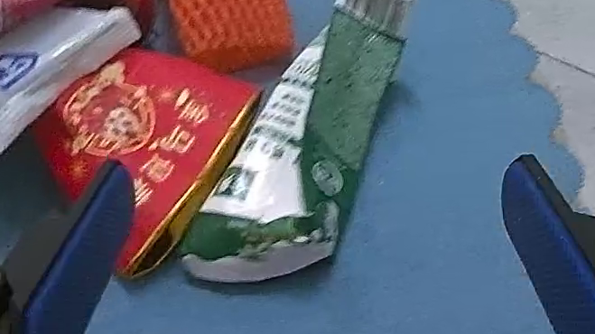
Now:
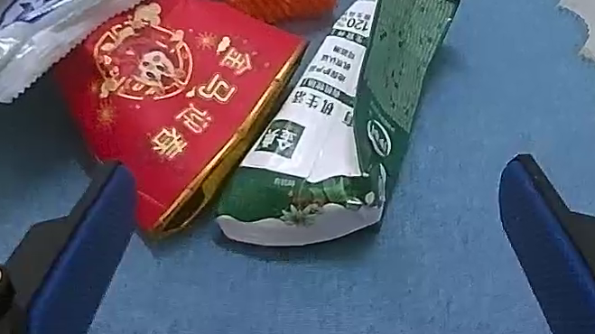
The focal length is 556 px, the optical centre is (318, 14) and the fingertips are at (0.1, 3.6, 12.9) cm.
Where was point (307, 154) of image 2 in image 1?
[258, 197]
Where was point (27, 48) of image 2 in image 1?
[3, 112]
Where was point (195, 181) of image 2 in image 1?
[161, 225]
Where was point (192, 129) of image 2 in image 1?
[156, 178]
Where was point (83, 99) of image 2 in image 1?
[56, 156]
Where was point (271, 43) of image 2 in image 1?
[227, 93]
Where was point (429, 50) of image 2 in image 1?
[378, 88]
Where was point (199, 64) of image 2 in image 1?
[160, 117]
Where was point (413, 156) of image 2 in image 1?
[365, 190]
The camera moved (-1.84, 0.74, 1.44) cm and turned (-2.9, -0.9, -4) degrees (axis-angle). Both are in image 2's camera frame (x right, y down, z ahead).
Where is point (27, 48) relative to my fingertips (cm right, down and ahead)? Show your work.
Same point in image 1: (3, 112)
Lens distortion: too large to triangulate
Estimated depth ≈ 17.2 cm
Right of the camera ≈ -10.0 cm
Down from the camera ≈ 1.2 cm
From the fingertips = (right, down, depth) - fingertips = (-10.0, 1.2, 17.2) - (0.1, 3.6, 12.9) = (-10.1, -2.4, 4.3) cm
Between the fingers? no
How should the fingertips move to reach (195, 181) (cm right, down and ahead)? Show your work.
Same point in image 1: (161, 225)
Lens distortion: too large to triangulate
Estimated depth ≈ 17.1 cm
Right of the camera ≈ -4.0 cm
Down from the camera ≈ 5.4 cm
From the fingertips = (right, down, depth) - fingertips = (-4.0, 5.4, 17.1) - (0.1, 3.6, 12.9) = (-4.1, 1.8, 4.2) cm
Between the fingers? no
